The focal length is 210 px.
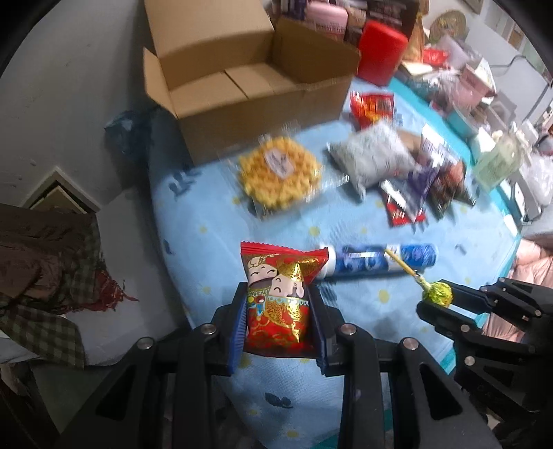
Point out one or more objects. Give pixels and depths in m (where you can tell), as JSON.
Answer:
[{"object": "blue tablecloth", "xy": [214, 235], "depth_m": 0.211}, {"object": "red snack packet", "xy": [277, 297], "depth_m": 0.096}, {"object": "lollipop", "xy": [437, 294], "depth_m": 0.123}, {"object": "grey pillow bag", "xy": [373, 159], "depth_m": 0.210}, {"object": "red tin", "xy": [382, 52]}]

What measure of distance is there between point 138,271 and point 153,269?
50mm

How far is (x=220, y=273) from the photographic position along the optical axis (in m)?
0.20

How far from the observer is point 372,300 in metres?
0.19

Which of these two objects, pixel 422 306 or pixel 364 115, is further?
pixel 364 115

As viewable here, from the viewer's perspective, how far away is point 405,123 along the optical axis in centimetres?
30.8

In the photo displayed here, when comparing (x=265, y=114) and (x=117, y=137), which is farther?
(x=117, y=137)

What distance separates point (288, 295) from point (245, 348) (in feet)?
0.11

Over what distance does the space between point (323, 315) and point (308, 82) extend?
1.219 feet

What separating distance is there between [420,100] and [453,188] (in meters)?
0.33

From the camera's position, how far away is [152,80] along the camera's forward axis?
6.58 inches

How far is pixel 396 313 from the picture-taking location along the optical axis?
7.36 inches

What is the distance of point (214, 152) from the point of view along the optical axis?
240 mm

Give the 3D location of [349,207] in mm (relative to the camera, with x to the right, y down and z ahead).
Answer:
(84, -30, 234)

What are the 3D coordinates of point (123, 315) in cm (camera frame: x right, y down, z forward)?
(-40.2, 21.7, 42.4)

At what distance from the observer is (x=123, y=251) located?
49.2cm

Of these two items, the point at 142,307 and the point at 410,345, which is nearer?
the point at 410,345

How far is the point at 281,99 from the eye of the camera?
205mm
